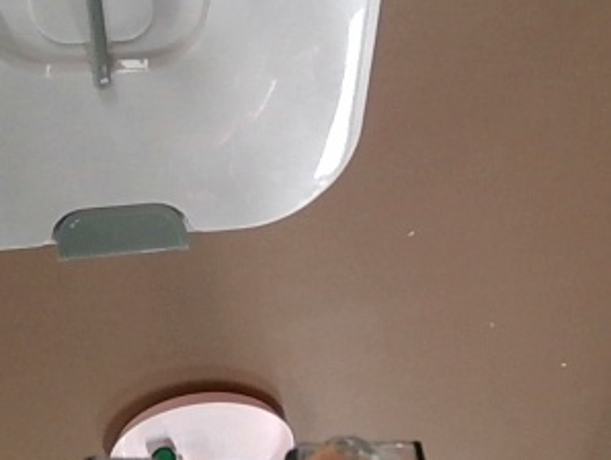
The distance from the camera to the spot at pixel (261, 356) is 28.6 in.
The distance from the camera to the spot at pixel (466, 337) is 30.4 in.
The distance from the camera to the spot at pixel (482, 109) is 22.9 in.
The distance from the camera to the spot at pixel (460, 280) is 27.9 in.
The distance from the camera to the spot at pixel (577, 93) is 23.2 in.
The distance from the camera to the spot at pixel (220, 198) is 15.2 in.
